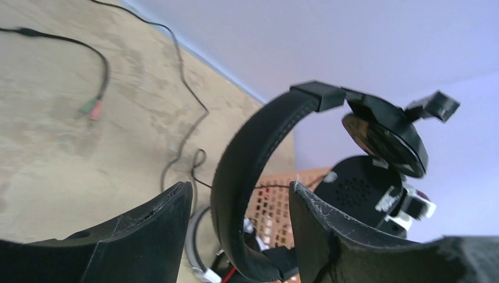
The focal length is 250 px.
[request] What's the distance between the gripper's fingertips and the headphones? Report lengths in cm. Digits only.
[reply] 11.6
